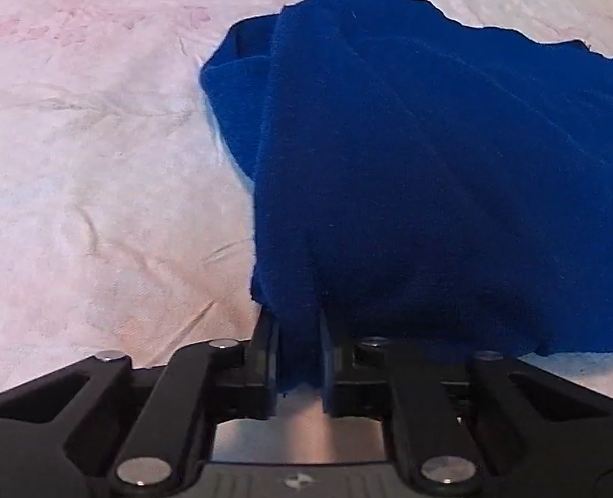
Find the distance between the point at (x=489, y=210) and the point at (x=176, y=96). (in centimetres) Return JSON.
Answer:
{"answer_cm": 14.8}
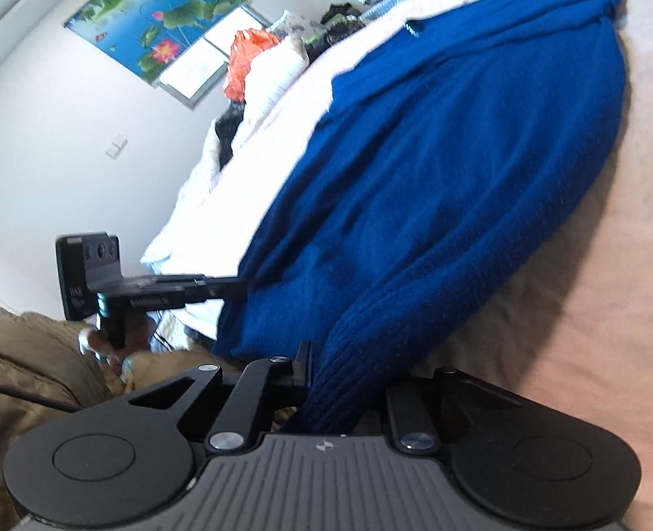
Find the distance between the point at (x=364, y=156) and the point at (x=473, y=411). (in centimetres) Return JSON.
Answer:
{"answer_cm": 23.5}
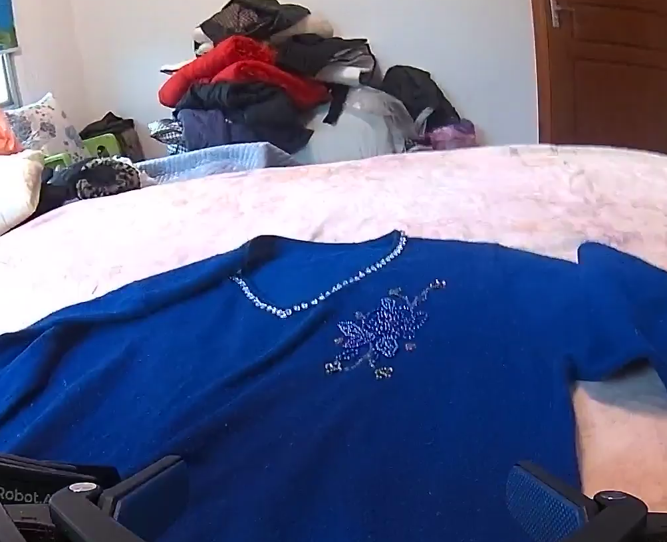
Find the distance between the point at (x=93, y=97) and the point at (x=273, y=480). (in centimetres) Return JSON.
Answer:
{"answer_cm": 302.1}
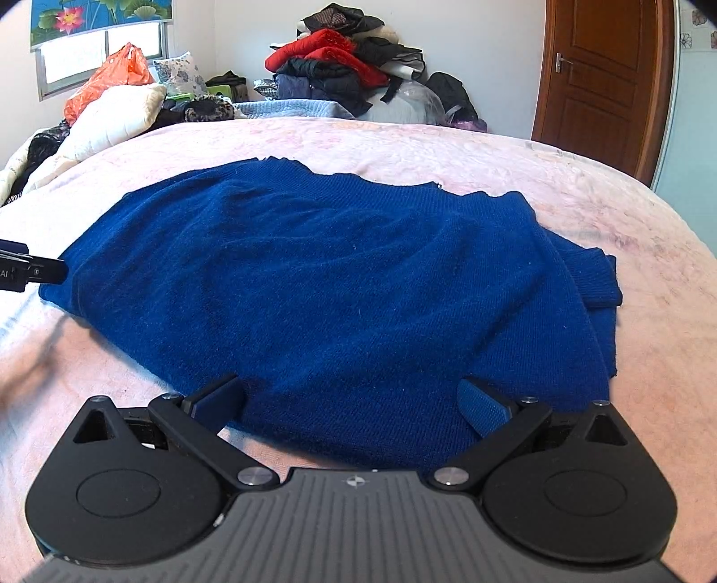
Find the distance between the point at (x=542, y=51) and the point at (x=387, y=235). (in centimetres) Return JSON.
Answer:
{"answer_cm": 212.8}
